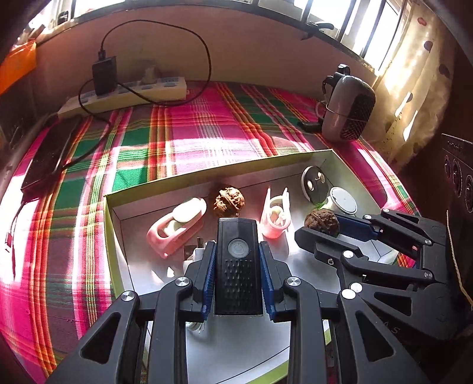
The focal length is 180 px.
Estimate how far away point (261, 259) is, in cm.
10.2
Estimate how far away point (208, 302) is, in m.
0.08
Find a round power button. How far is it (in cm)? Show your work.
Location: (238, 248)
Edge pixels: (231, 255), (245, 241)
Apparent size = √((245 − 231)² + (255 − 241)²) = 20 px
True size ≈ 1.2 cm
Depth = focal length × true size / apparent size = 180 × 1.2 / 20 = 10.8 cm
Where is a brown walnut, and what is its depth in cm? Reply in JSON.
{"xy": [322, 221], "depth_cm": 12.9}
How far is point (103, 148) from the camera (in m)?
0.17
